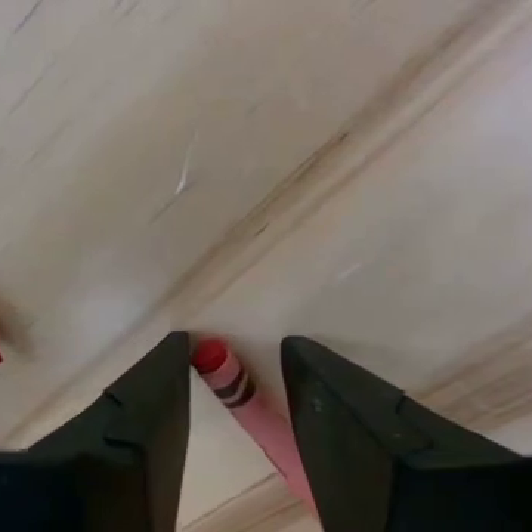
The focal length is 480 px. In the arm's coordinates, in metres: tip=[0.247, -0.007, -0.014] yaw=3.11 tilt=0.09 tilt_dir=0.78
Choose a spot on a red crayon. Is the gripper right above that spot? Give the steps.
Red crayon: at (215, 361)
Where the gripper would land: (242, 353)
Offset right in the image ≈ -0.006 m
Offset up in the image ≈ 0.001 m
Image right, in the arm's axes = (cos(yaw), sin(yaw)) = (cos(3.11), sin(3.11)) = (-1.000, 0.032)
Image up, in the arm's axes = (-sin(yaw), cos(yaw)) = (-0.032, -1.000)
Move = offset right × image right + offset up × image up = -0.006 × (-1.000, 0.032) + 0.001 × (-0.032, -1.000) = (0.006, -0.001) m
Target = tip + move = (0.247, -0.007) + (0.006, -0.001) = (0.253, -0.008) m
Length of the move = √(0.006² + (-0.001)²) = 0.006 m
Lined up (within 0.02 m)? 0.006 < 0.02, so yes
